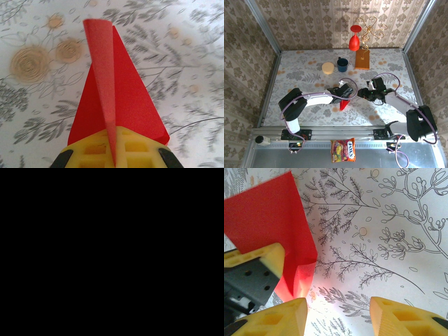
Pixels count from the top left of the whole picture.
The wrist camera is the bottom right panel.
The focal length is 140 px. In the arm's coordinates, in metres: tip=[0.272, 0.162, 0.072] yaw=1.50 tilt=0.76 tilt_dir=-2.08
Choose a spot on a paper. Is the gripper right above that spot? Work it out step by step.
Paper: pixel (269, 220)
Where the gripper would land: (377, 279)
Error right in the picture ≈ -0.104 m
Error up in the picture ≈ 0.064 m
Picture right, in the arm's axes = (cos(yaw), sin(yaw)) = (cos(1.50), sin(1.50)) = (0.071, 0.997)
Picture up, in the arm's axes = (-sin(yaw), cos(yaw)) = (-0.997, 0.071)
Move = error right × picture right + error up × picture up = -0.104 × (0.071, 0.997) + 0.064 × (-0.997, 0.071) = (-0.071, -0.099) m
Target = tip + move = (0.272, 0.162) + (-0.071, -0.099) = (0.201, 0.063) m
Distance to move = √((-0.071)² + (-0.099)²) = 0.122 m
Lined up (within 0.02 m)? 0.122 ≥ 0.02, so no
